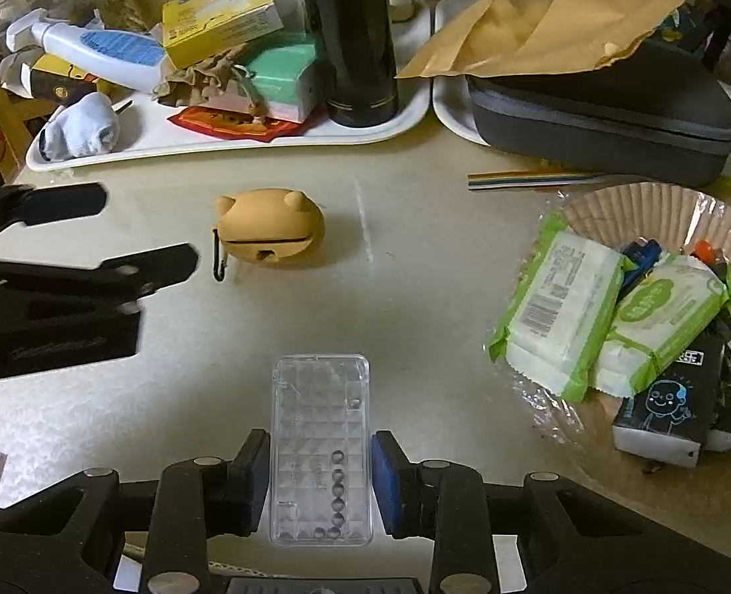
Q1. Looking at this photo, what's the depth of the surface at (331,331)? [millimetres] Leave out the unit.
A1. 306

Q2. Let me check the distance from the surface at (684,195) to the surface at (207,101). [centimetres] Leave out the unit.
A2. 39.8

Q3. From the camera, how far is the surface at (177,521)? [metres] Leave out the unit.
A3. 0.070

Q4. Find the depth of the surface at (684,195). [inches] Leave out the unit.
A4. 11.7

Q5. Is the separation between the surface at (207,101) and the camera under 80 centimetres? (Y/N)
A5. Y.

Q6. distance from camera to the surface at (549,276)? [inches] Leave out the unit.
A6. 10.5

